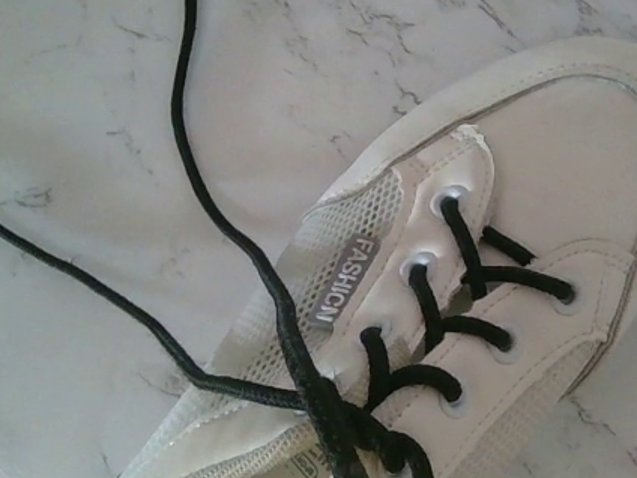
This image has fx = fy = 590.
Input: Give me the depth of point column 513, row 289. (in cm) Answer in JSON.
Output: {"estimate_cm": 13.1}
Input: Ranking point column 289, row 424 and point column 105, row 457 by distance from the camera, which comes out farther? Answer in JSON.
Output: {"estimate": "point column 105, row 457"}
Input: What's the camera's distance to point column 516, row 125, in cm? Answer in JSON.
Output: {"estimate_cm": 15.2}
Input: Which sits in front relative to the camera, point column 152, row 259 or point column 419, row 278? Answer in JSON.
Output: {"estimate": "point column 419, row 278"}
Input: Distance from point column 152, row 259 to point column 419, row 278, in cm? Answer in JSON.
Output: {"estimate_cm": 11.1}
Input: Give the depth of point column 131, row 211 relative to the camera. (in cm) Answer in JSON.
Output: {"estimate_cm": 21.4}
